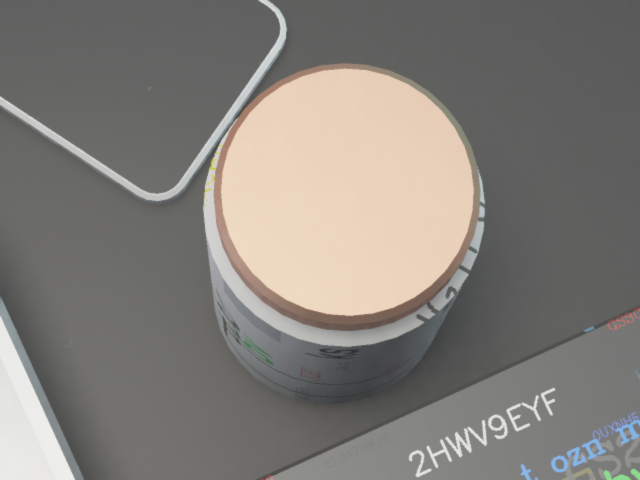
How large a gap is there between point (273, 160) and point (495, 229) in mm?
170

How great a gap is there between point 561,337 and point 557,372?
280mm

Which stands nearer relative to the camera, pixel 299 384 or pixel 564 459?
pixel 564 459

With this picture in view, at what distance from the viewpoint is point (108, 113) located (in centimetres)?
70.0

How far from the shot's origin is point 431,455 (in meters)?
0.416

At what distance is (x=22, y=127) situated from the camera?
707mm

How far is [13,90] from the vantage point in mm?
700

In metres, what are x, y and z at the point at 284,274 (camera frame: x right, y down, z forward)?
(-0.009, 0.009, 0.544)

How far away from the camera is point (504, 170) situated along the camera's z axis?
708 mm

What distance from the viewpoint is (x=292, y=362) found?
0.608 meters

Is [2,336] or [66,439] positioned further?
[66,439]

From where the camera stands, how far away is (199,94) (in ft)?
2.303

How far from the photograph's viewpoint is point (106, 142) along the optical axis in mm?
698

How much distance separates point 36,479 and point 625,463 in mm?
305

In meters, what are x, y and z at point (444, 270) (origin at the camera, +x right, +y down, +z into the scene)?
(0.031, 0.008, 0.546)

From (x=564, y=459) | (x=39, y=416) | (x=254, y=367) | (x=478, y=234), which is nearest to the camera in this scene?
(x=564, y=459)

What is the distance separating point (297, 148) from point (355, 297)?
0.135 ft
